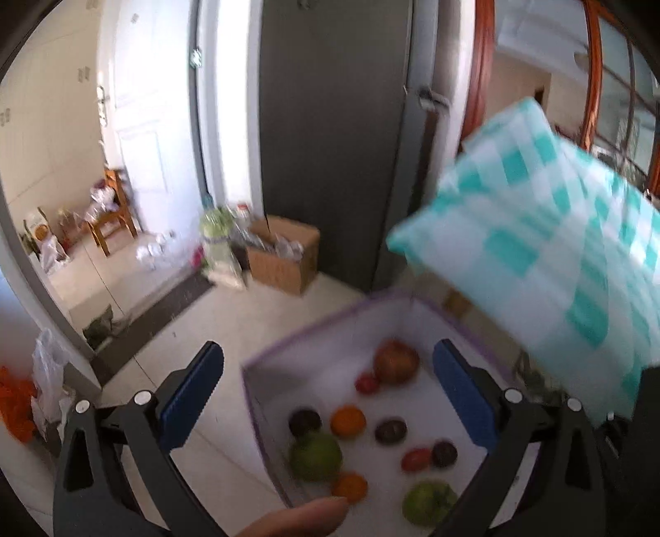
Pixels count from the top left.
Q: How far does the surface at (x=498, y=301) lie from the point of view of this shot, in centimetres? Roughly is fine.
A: about 22 centimetres
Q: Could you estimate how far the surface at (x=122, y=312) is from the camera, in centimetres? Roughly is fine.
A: about 93 centimetres
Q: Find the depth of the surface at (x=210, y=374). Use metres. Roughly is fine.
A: about 0.09 metres
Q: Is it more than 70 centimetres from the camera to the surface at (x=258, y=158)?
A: yes
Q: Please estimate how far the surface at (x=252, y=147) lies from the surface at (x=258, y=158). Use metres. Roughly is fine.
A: about 0.06 metres
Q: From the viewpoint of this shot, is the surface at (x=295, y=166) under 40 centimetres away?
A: no
